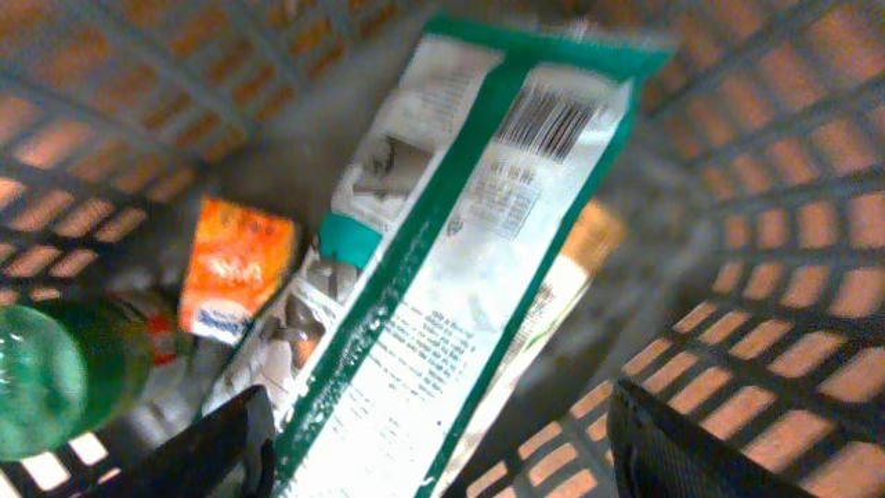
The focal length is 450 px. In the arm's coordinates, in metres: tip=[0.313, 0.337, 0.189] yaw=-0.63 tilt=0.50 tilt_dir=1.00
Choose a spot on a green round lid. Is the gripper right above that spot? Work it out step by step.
Green round lid: at (44, 386)
Where the gripper would land: (447, 340)
Error right in the picture ≈ -0.167 m
Error up in the picture ≈ -0.022 m
Picture right, in the arm's axes = (cos(yaw), sin(yaw)) = (cos(-0.63), sin(-0.63)) = (0.808, -0.589)
Picture up, in the arm's axes = (-sin(yaw), cos(yaw)) = (0.589, 0.808)
Move = error right × picture right + error up × picture up = -0.167 × (0.808, -0.589) + (-0.022) × (0.589, 0.808) = (-0.148, 0.081) m
Goal = tip + move = (0.313, 0.337) + (-0.148, 0.081) = (0.165, 0.418) m
Length of the move = √((-0.148)² + 0.081²) = 0.169 m
Lined up (within 0.02 m)? 0.169 ≥ 0.02, so no
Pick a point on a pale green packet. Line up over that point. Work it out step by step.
Pale green packet: at (508, 109)
Where the gripper would land: (447, 340)
Error right in the picture ≈ 0.025 m
Error up in the picture ≈ 0.098 m
Picture right, in the arm's axes = (cos(yaw), sin(yaw)) = (cos(-0.63), sin(-0.63)) = (0.808, -0.589)
Picture up, in the arm's axes = (-sin(yaw), cos(yaw)) = (0.589, 0.808)
Move = error right × picture right + error up × picture up = 0.025 × (0.808, -0.589) + 0.098 × (0.589, 0.808) = (0.078, 0.064) m
Goal = tip + move = (0.313, 0.337) + (0.078, 0.064) = (0.391, 0.401) m
Length of the move = √(0.078² + 0.064²) = 0.101 m
Lined up already (within 0.02 m)? 0.101 ≥ 0.02, so no
